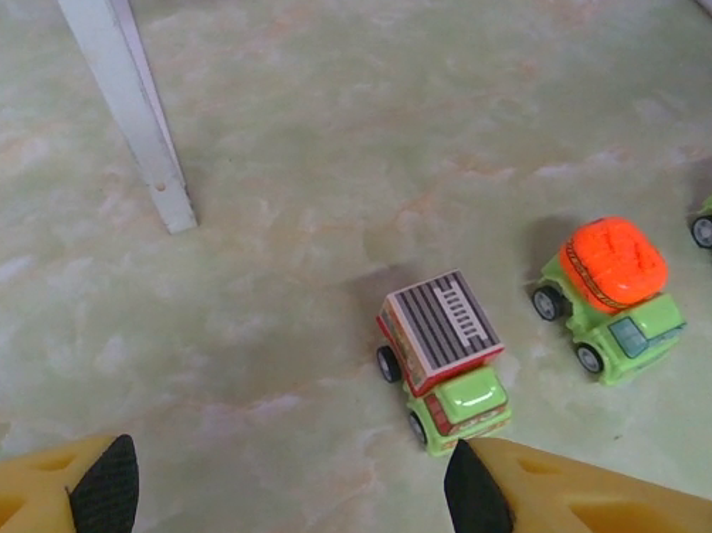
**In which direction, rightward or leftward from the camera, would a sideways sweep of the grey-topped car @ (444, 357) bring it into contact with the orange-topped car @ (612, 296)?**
rightward

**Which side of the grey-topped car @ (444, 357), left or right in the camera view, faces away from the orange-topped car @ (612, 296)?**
left

